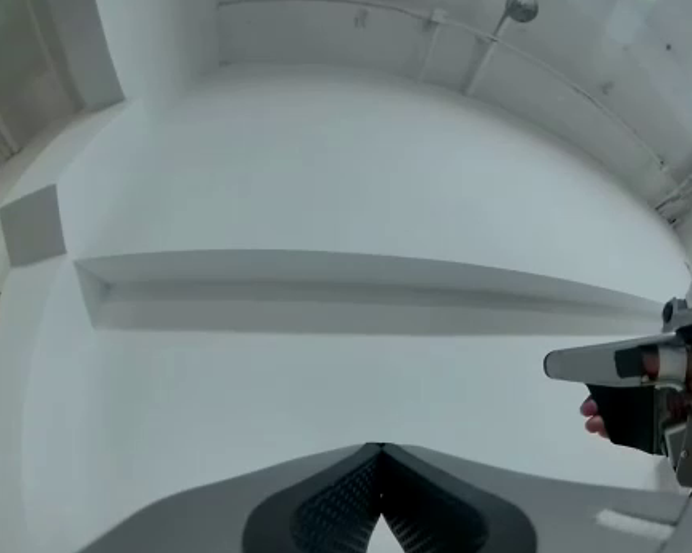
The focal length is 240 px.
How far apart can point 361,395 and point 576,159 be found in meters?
1.951

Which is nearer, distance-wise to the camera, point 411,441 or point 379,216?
point 411,441

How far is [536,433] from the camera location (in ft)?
1.621

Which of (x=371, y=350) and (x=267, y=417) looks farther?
(x=371, y=350)

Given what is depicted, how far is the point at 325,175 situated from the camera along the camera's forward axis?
0.711 meters

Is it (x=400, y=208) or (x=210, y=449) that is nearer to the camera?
(x=210, y=449)

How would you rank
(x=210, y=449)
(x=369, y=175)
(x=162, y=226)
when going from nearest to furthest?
(x=210, y=449), (x=162, y=226), (x=369, y=175)

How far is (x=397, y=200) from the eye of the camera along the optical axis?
0.677 m

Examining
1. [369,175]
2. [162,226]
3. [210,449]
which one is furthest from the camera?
[369,175]

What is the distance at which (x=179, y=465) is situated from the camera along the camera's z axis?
0.424m

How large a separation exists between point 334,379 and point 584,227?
1161 millimetres

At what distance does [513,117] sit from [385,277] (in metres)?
1.531

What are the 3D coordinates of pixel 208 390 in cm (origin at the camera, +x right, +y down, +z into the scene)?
(-35.4, 27.1, 52.9)

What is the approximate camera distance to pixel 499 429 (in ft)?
1.660

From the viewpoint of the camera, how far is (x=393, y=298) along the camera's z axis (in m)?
0.693

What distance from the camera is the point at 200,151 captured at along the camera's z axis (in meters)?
0.763

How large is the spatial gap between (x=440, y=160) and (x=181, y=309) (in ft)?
3.181

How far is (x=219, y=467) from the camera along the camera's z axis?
0.435 m

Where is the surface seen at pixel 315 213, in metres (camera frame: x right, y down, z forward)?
(-0.078, -0.161, 0.622)

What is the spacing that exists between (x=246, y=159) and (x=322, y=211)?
0.345 meters

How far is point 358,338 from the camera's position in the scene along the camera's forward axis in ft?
2.054

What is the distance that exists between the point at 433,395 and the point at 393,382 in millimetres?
117

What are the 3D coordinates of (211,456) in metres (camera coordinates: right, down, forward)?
(-0.339, 0.409, 0.447)
